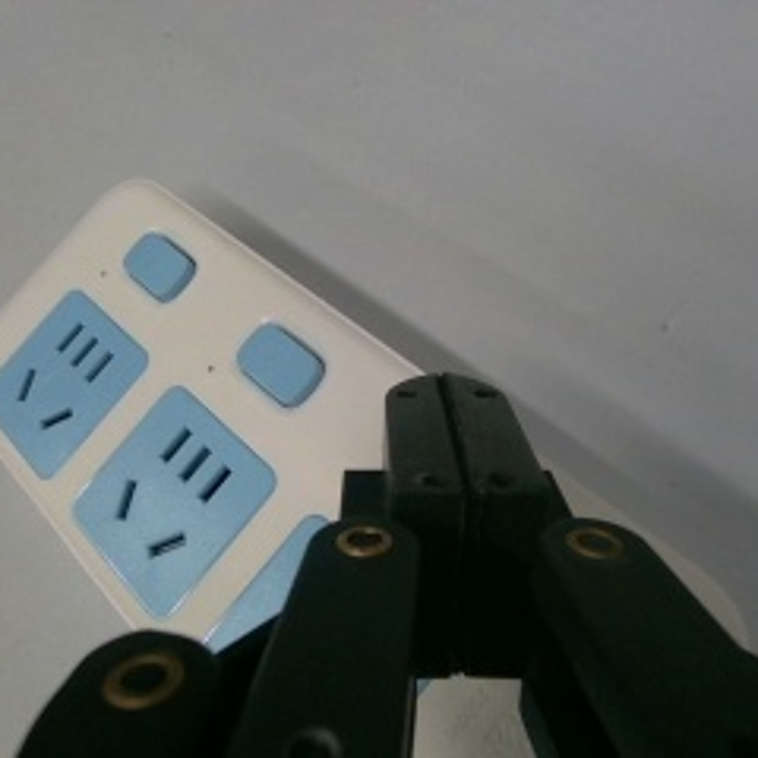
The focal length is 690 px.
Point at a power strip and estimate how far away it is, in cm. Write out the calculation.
Pixel: (172, 386)
Edges: (73, 548), (274, 268)
Span in the image = √((274 − 73)² + (548 − 268)²) = 345 px
Actual span ≈ 6.8 cm
Distance from the camera = focal length × actual span ÷ span in the image = 690 × 6.8 ÷ 345 = 13.6 cm
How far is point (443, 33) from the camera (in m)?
0.19
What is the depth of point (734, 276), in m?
0.14
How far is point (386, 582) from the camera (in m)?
0.06
